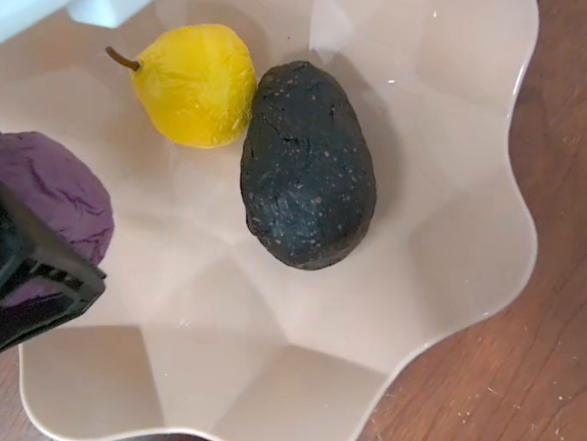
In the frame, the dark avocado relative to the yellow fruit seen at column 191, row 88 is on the right.
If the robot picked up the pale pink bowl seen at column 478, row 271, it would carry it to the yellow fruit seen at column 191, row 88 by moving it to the left in the frame.
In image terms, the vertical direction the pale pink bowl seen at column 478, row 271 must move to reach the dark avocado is up.
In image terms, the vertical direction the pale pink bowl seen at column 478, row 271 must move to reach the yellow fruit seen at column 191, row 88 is up.
